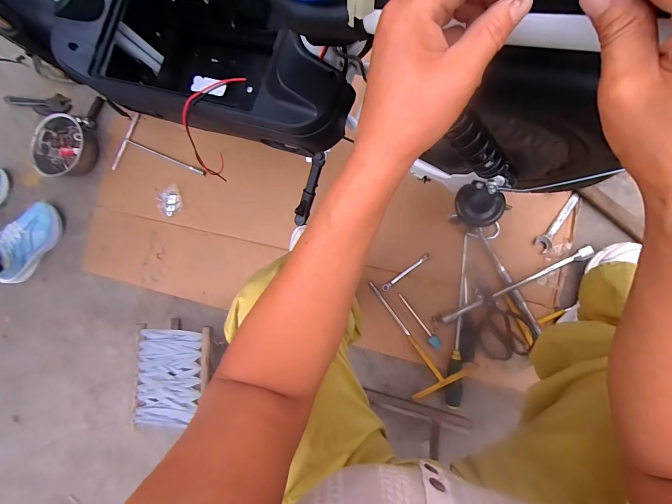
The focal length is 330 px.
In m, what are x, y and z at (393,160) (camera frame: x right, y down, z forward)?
(0.036, -0.058, 0.205)

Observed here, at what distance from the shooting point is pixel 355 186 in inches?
8.57

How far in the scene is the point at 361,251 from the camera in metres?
0.251

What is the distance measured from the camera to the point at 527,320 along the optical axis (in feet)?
2.321

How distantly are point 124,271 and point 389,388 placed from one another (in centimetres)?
80.0

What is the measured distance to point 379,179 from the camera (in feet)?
0.697

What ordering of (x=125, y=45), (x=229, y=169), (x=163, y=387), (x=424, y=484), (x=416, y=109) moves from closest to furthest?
(x=416, y=109) < (x=424, y=484) < (x=125, y=45) < (x=163, y=387) < (x=229, y=169)

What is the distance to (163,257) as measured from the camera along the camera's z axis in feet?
3.061

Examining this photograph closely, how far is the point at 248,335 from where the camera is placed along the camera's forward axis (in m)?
0.264

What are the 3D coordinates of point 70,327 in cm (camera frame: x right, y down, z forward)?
(-79.2, 22.5, 97.0)

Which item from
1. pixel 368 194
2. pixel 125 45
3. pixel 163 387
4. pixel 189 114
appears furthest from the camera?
pixel 163 387

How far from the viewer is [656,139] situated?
0.516ft

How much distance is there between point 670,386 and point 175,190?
1.021m

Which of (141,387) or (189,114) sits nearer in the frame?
(189,114)

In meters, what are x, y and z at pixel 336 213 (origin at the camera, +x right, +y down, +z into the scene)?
(0.000, -0.027, 0.226)

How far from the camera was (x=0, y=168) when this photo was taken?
42.45 inches

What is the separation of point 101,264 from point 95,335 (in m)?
0.259

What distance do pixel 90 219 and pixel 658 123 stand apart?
4.099ft

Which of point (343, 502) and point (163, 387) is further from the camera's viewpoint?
point (163, 387)

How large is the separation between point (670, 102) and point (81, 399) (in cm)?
126.4

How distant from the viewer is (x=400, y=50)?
17.7cm

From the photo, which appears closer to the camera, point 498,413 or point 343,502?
point 343,502

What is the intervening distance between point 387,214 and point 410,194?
0.071 meters
